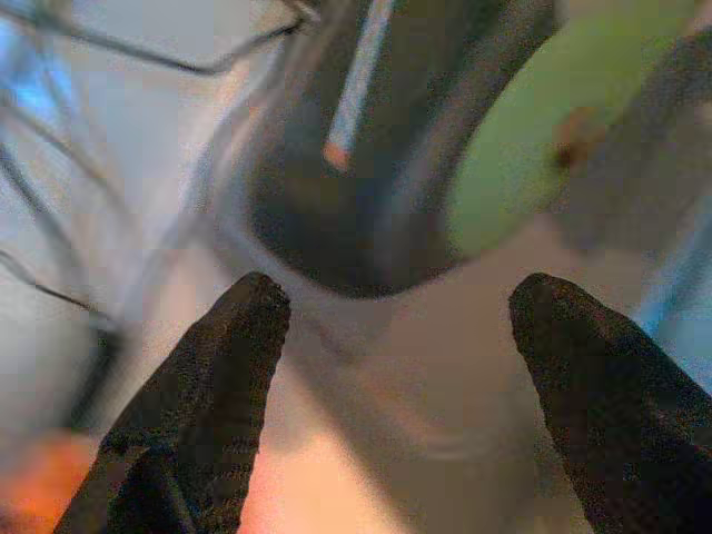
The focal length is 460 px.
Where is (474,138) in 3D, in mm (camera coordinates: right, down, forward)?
(117, -132, 451)

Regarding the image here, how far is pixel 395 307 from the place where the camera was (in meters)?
0.18

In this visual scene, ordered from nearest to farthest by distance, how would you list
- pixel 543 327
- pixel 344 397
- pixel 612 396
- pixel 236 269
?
1. pixel 612 396
2. pixel 543 327
3. pixel 344 397
4. pixel 236 269

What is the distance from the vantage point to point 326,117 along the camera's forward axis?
455 millimetres

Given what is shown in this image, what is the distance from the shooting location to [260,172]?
429mm

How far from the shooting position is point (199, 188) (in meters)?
0.50

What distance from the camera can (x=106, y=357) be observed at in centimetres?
46.7

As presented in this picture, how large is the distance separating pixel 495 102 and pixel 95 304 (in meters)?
0.48

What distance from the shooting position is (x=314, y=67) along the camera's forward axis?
0.44 metres

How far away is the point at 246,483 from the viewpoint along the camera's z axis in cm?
7.8

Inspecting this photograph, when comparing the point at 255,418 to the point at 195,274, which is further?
the point at 195,274

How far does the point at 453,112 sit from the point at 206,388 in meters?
0.48

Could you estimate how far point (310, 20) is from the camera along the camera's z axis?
465mm

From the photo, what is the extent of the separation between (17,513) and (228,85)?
0.42m

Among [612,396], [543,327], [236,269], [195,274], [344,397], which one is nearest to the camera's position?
[612,396]

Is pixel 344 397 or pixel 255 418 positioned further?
pixel 344 397

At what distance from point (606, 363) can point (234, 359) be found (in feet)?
0.20

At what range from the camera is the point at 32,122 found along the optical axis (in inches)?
16.17

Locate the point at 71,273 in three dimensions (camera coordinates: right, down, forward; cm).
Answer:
(-29.8, 0.4, 46.1)

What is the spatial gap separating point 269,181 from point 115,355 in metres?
0.25

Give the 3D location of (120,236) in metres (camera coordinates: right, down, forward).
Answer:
(-0.257, -0.035, 0.481)

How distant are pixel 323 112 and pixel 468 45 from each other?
0.19m
